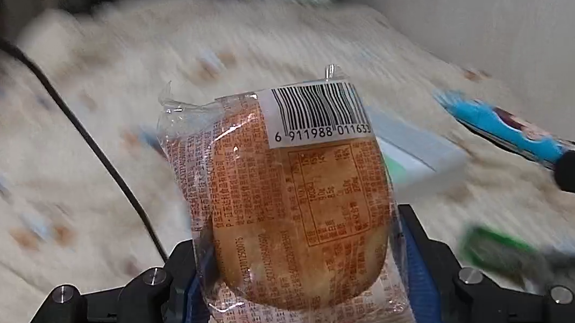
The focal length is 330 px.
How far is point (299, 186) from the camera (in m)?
0.089
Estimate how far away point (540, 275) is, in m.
0.183
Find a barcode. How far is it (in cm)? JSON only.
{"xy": [321, 105], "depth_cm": 9.9}
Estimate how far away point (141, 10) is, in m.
1.085
